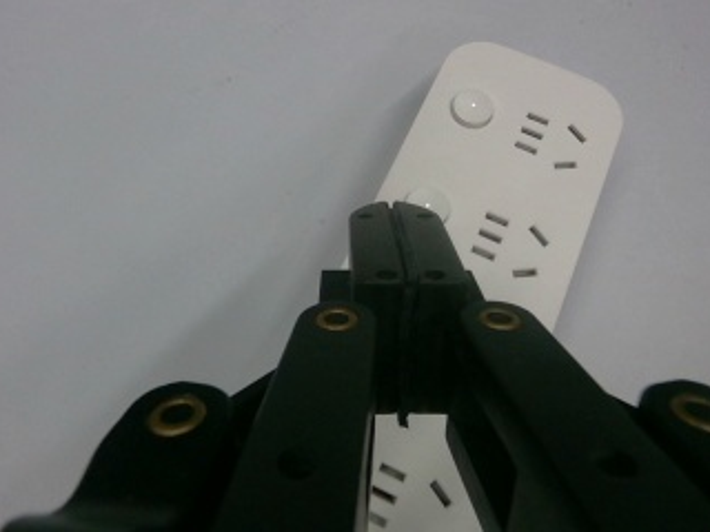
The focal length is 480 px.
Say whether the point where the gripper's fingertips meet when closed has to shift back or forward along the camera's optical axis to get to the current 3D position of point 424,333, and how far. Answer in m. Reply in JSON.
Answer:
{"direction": "back", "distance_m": 0.026}

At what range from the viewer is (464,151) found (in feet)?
0.55

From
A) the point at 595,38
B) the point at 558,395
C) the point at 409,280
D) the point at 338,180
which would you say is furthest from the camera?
the point at 595,38

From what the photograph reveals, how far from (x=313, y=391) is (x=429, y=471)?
91 mm

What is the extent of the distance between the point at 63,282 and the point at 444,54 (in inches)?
7.34

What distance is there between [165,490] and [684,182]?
0.730 ft

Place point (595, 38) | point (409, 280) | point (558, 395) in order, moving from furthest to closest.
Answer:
1. point (595, 38)
2. point (409, 280)
3. point (558, 395)

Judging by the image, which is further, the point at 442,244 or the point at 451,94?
the point at 451,94

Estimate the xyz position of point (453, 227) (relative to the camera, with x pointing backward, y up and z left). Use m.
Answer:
(-0.159, 0.013, -0.033)

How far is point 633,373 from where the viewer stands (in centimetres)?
17.4

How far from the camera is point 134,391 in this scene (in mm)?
171

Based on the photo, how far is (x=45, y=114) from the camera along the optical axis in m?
0.21

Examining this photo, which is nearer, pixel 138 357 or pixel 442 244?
pixel 442 244

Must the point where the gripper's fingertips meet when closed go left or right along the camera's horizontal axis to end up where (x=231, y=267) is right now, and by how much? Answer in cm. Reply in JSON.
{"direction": "left", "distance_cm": 5.8}

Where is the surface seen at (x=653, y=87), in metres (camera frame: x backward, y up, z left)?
(-0.212, 0.080, -0.133)

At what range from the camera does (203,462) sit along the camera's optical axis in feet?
0.18

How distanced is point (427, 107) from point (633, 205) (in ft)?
0.31

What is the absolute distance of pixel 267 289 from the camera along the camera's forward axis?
18.2cm

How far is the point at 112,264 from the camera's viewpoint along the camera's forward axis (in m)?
0.19

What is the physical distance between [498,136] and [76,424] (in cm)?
17.9

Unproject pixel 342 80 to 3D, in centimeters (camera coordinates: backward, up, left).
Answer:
(-21.2, 8.2, 0.5)

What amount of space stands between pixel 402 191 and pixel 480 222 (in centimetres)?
2.8

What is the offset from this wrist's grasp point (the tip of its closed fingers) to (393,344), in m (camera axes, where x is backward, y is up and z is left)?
(0.025, -0.012, 0.003)

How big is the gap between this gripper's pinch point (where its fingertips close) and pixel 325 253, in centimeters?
7.9

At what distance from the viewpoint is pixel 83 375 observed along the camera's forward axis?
0.17 meters

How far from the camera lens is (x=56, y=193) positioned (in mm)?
195

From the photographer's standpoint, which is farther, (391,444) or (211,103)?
(211,103)
